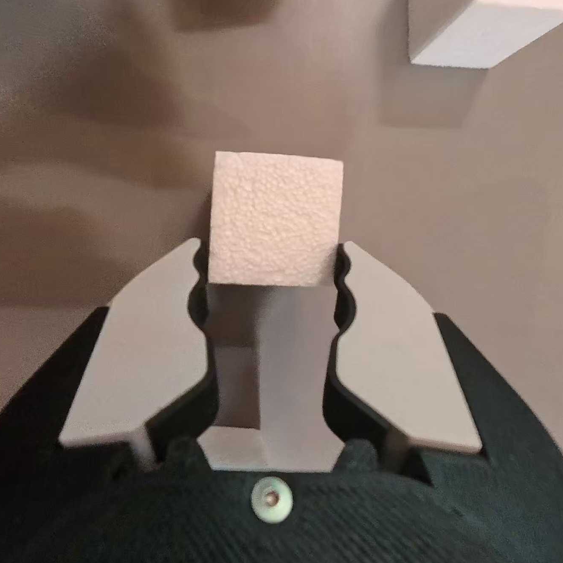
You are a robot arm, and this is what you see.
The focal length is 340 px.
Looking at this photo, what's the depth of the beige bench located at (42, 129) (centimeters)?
15.5
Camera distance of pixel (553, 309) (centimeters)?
21.4
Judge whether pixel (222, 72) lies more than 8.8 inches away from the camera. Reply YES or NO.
NO
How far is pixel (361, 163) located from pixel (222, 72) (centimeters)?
8.5
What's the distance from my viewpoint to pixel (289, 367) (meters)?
0.191
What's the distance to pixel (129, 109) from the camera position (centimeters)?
16.0
